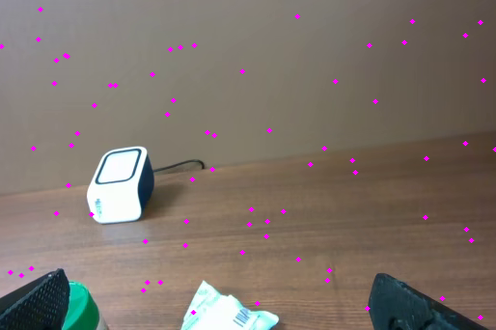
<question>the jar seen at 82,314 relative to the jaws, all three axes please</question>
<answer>Left by 10.2 cm / down by 12.0 cm / forward by 9.3 cm</answer>
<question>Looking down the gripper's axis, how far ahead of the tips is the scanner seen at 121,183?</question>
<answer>About 37.8 cm</answer>
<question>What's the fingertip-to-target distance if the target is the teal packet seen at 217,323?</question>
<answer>About 19.7 cm</answer>
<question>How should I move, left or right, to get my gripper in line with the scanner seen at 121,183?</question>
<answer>Left</answer>
